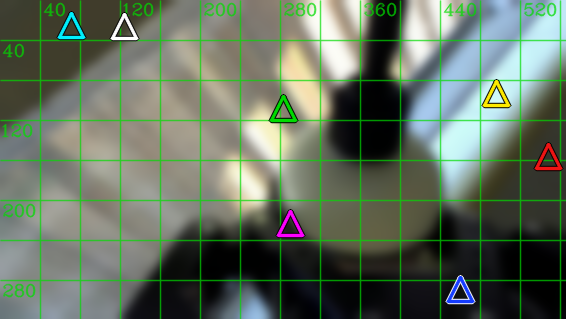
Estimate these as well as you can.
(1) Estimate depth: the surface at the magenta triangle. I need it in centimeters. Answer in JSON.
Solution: {"estimate_cm": 13.0}
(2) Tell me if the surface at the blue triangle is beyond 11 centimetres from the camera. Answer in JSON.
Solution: {"estimate": false}
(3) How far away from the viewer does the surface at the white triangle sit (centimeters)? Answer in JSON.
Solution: {"estimate_cm": 15.7}
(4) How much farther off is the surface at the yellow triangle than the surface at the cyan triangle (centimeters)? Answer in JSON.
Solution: {"estimate_cm": 14.3}
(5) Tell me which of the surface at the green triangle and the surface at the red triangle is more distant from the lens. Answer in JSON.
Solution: {"estimate": "surface at the green triangle"}
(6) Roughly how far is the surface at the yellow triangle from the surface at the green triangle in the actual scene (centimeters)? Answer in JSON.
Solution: {"estimate_cm": 19.6}
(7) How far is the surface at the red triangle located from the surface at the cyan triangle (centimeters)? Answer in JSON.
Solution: {"estimate_cm": 33.6}
